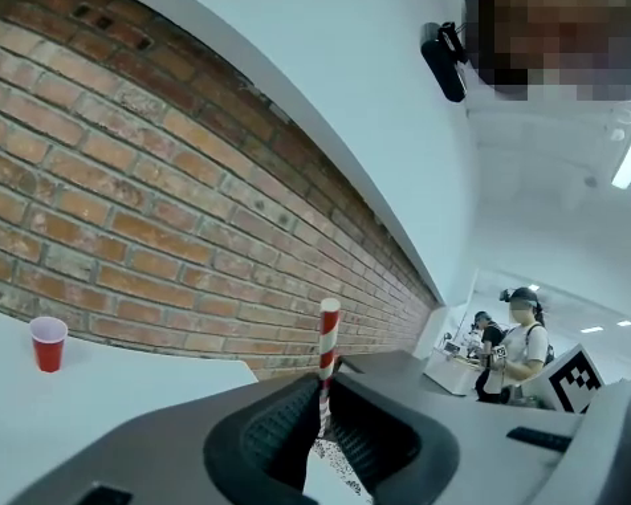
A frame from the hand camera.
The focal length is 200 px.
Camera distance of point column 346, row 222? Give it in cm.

80.3 cm

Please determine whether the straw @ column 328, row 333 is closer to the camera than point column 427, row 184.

yes

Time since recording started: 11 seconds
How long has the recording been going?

11 seconds

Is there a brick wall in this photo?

Yes, there is.

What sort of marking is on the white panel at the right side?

A black-and-white square marker pattern

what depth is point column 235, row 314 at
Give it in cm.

55.9 cm

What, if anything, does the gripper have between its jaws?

It has a red-and-white striped straw between its jaws.

